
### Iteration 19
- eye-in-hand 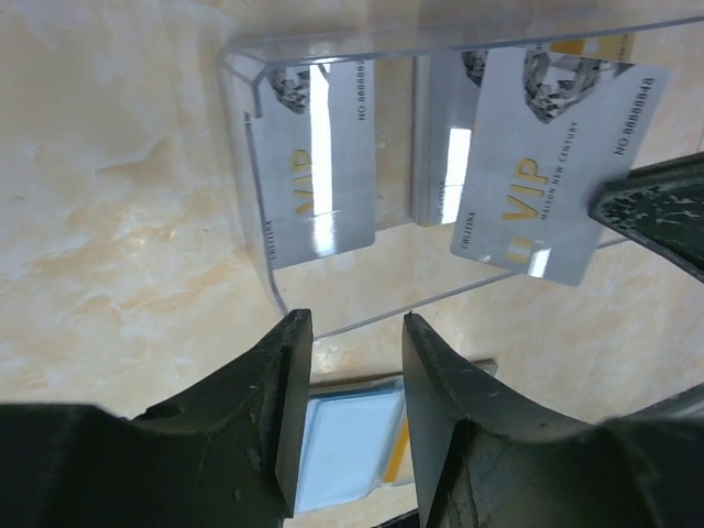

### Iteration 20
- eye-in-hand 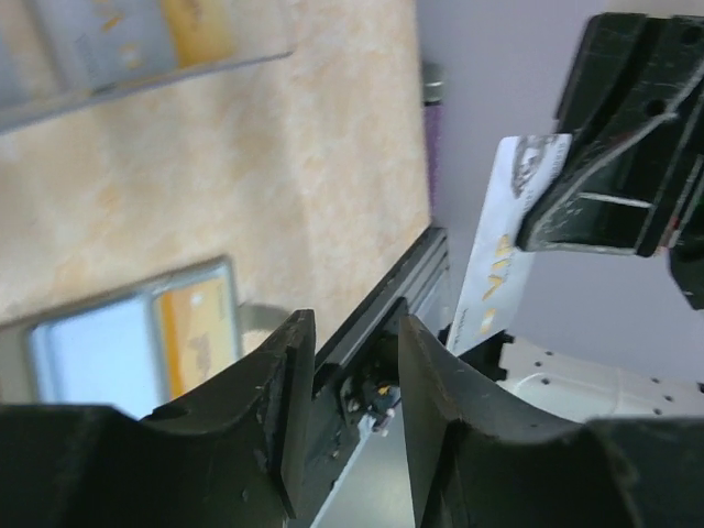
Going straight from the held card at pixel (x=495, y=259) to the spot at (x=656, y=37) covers 126 millimetres.
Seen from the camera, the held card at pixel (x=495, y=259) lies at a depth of 175 millimetres.
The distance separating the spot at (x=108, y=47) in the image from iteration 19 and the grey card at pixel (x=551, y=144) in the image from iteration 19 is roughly 153 millimetres.
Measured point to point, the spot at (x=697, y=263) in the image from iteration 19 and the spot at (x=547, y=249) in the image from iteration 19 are 49 millimetres apart.
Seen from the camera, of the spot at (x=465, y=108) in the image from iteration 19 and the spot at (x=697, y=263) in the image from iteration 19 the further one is the spot at (x=465, y=108) in the image from iteration 19.
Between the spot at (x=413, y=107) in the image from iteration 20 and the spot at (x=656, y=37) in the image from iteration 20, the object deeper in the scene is the spot at (x=413, y=107) in the image from iteration 20.
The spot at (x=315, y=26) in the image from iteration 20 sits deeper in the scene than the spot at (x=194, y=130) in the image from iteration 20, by 115 millimetres.
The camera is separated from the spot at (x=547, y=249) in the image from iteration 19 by 184 millimetres.
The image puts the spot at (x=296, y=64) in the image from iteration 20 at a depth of 398 millimetres.
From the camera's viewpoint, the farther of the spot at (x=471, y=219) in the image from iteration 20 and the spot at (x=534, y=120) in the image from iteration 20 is the spot at (x=471, y=219) in the image from iteration 20.
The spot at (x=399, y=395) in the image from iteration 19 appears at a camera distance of 290 millimetres.
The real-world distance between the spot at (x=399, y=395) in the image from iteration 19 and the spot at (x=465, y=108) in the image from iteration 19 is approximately 171 millimetres.
